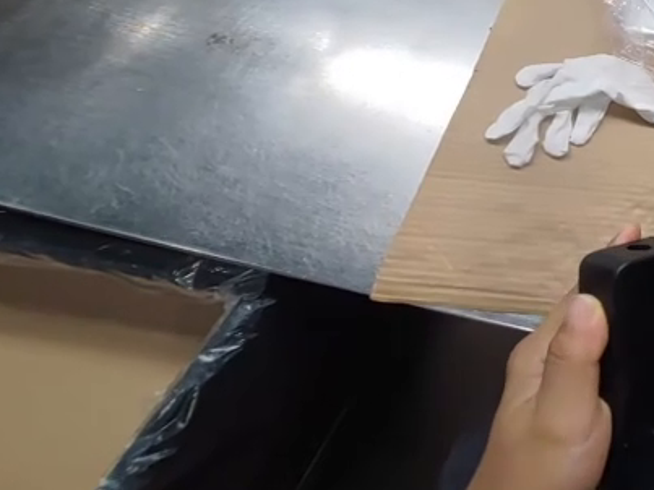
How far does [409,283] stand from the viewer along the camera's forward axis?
1.209 feet

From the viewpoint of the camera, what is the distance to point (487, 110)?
1.249 feet

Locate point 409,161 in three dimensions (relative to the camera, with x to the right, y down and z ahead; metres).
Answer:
(0.037, -0.066, 0.395)

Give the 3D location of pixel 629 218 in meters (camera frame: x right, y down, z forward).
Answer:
(0.161, -0.003, 0.316)

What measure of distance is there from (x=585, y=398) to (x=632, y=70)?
267 mm

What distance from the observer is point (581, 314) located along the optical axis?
7.74 inches

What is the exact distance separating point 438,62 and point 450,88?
0.110 feet

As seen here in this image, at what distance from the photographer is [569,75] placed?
1.094 ft

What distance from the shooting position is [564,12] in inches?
14.53

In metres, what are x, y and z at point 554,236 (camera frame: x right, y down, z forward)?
(0.117, 0.007, 0.333)

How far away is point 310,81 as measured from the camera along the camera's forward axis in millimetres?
447

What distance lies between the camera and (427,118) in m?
0.399

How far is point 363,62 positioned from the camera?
43.5cm

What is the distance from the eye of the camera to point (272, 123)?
44.6 cm

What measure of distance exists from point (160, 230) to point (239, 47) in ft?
0.588

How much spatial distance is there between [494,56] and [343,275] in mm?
219
